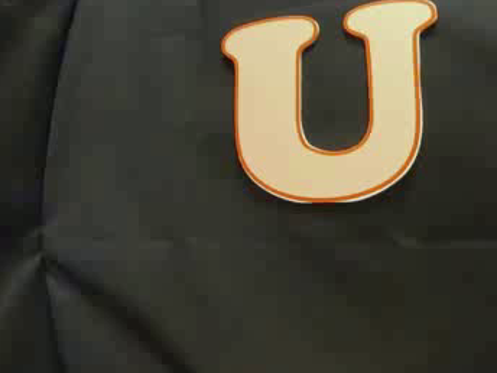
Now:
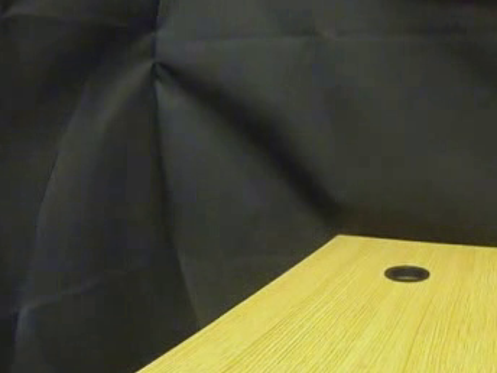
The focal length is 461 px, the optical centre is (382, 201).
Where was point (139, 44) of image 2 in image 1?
[27, 239]
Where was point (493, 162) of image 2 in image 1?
[344, 355]
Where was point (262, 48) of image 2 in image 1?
[133, 248]
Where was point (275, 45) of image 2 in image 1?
[143, 246]
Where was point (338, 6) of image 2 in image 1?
[196, 211]
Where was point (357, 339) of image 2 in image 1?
out of view
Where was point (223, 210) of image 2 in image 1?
out of view
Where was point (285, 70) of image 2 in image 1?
[153, 269]
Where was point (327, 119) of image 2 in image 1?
[192, 316]
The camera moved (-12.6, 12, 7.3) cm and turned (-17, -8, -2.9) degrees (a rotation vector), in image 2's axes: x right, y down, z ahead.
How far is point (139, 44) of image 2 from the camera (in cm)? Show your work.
In image 1: (27, 239)
Lens distortion: too large to triangulate
Depth by eye ≈ 57.0 cm
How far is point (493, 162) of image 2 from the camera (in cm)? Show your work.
In image 1: (344, 355)
Lens distortion: too large to triangulate
Depth by eye ≈ 63.9 cm
